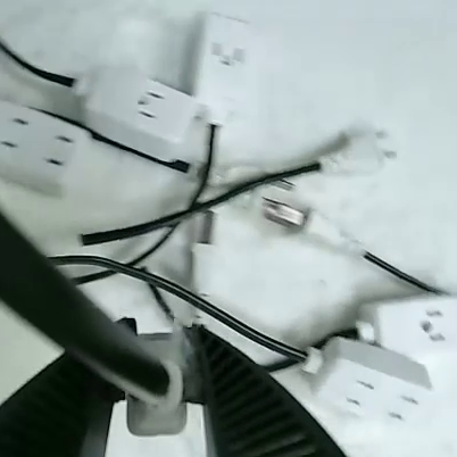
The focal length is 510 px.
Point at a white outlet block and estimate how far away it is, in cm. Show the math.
Pixel: (225, 46)
Endpoints: (197, 65), (248, 74)
Size in the image = √((248 - 197)² + (74 - 65)²) = 52 px
Actual size ≈ 2.6 cm
Depth = focal length × actual size / size in the image = 510 × 2.6 / 52 = 25.5 cm
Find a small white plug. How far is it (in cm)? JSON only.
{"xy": [362, 154], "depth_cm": 26.8}
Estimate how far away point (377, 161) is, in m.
0.274
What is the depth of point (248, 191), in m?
0.260
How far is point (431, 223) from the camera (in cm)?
28.0
